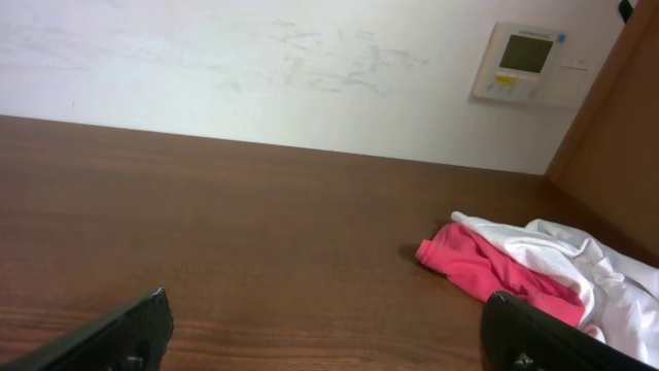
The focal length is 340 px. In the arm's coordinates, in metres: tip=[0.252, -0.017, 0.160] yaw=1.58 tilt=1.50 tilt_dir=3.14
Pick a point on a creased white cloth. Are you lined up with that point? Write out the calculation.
Creased white cloth: at (614, 282)
Where the gripper would land if it went straight down: below the picture
Gap right in the picture: about 0.318 m
Gap up in the picture: about 0.185 m
Picture right, in the arm's axes = (cos(yaw), sin(yaw)) = (cos(1.58), sin(1.58)) = (-0.009, 1.000)
Picture up, in the arm's axes = (-sin(yaw), cos(yaw)) = (-1.000, -0.009)
Move = gap right * picture right + gap up * picture up = 0.318 * (-0.009, 1.000) + 0.185 * (-1.000, -0.009) = (-0.188, 0.316) m
New position = tip + move = (0.252, -0.017) + (-0.188, 0.316) = (0.064, 0.299) m
Distance to move = sqrt((-0.188)^2 + 0.316^2) = 0.368 m
Lined up (within 0.02 m)? 0.368 >= 0.02, so no
